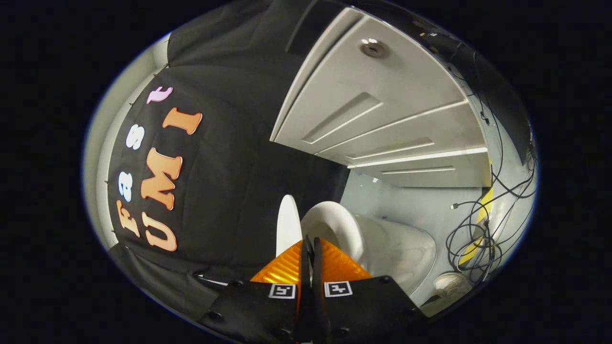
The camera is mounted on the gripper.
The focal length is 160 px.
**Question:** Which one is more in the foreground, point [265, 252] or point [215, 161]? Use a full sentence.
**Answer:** When point [265, 252] and point [215, 161] are compared by distance to the camera, the closer is point [215, 161].

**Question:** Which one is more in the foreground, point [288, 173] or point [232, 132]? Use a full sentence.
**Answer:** When point [288, 173] and point [232, 132] are compared by distance to the camera, the closer is point [232, 132].

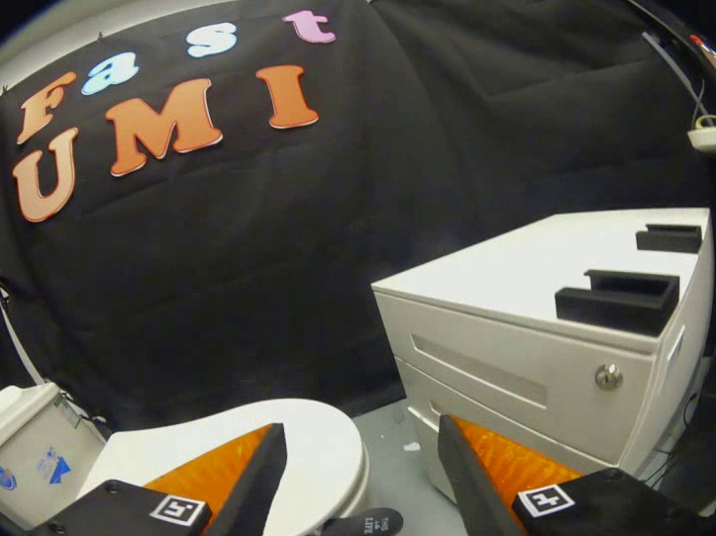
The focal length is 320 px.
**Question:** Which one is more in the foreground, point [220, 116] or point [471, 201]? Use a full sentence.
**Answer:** When point [220, 116] and point [471, 201] are compared by distance to the camera, the closer is point [220, 116].

